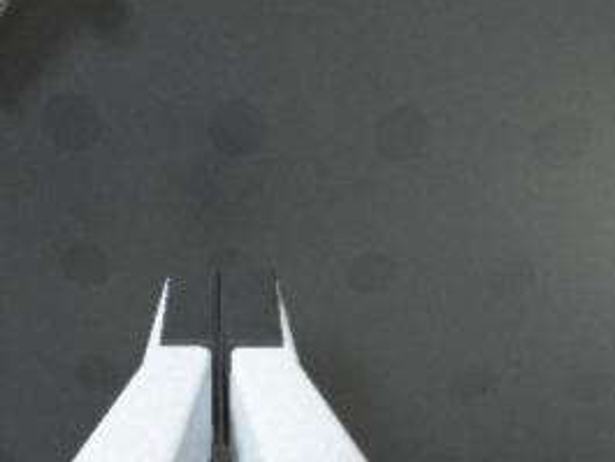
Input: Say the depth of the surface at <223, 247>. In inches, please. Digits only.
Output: 5.3
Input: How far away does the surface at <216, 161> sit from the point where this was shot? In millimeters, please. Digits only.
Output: 125
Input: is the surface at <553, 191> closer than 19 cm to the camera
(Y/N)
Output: Y
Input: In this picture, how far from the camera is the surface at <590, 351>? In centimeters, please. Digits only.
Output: 16.8
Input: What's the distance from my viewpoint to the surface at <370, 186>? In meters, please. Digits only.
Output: 0.134
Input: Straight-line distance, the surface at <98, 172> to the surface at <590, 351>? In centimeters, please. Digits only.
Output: 14.1
